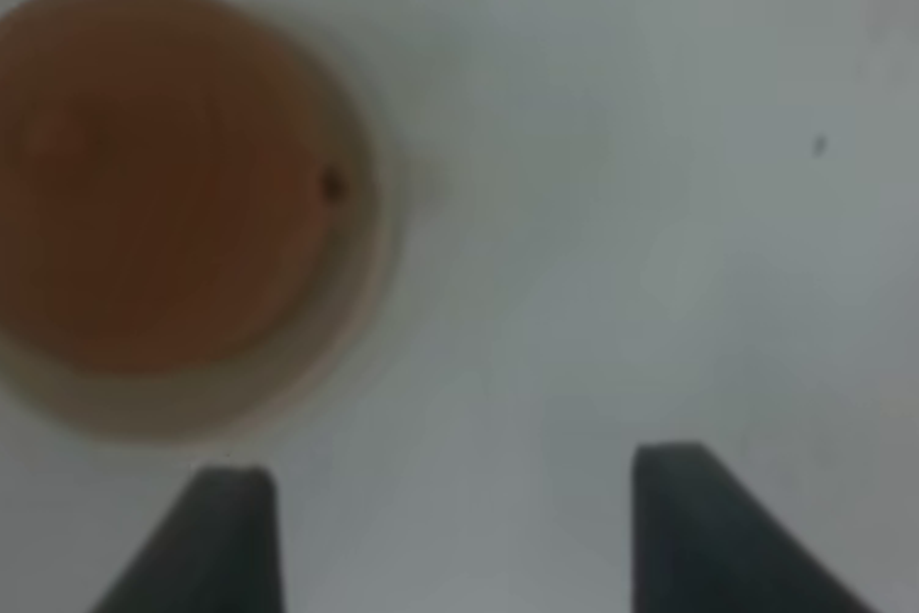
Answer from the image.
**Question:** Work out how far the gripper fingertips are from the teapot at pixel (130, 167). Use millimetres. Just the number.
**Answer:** 193

